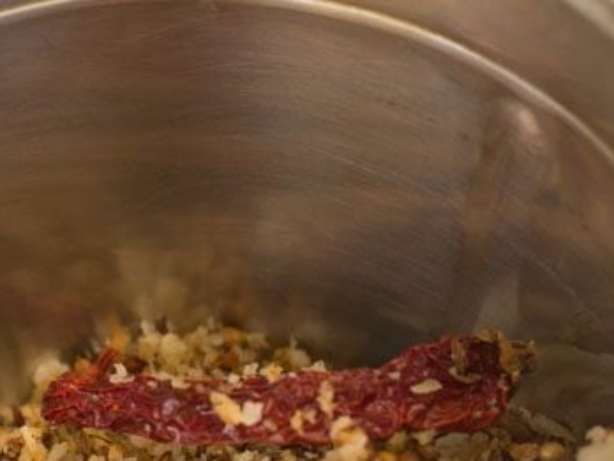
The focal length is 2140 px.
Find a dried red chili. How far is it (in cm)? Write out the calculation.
Pixel: (297, 396)
Opposite edges: (43, 410), (512, 382)
Apparent size = √((512 - 43)² + (410 - 382)²) = 470 px
True size ≈ 5.2 cm
Distance = focal length × true size / apparent size = 2140 × 5.2 / 470 = 23.7 cm
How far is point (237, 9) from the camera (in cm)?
23.2
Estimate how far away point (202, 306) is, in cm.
26.0
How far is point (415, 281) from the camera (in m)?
0.247
